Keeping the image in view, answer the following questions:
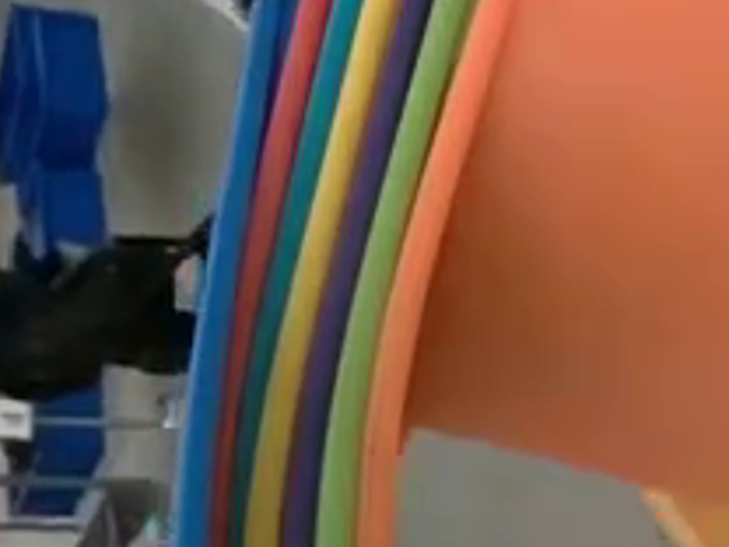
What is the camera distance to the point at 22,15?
343.6cm

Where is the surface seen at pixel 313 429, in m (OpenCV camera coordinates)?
(-0.004, 0.012, 0.091)

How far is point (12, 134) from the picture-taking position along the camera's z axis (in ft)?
11.51

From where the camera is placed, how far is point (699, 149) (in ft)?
0.37

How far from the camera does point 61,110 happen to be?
10.585 ft

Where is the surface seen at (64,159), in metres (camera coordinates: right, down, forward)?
(-0.884, -0.340, 3.311)

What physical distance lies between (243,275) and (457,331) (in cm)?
2.8

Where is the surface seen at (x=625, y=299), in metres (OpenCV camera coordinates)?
(0.024, 0.003, 0.117)

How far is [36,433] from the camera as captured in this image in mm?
3039

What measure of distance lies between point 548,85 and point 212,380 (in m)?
0.04

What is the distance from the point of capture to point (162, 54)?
339.4 centimetres

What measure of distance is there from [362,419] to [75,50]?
3409 mm

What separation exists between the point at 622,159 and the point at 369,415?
0.118ft

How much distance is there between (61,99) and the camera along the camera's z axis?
3.23 meters

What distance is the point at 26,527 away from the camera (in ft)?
10.59

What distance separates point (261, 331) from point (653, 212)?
4.1 cm

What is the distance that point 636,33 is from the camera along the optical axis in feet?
0.36
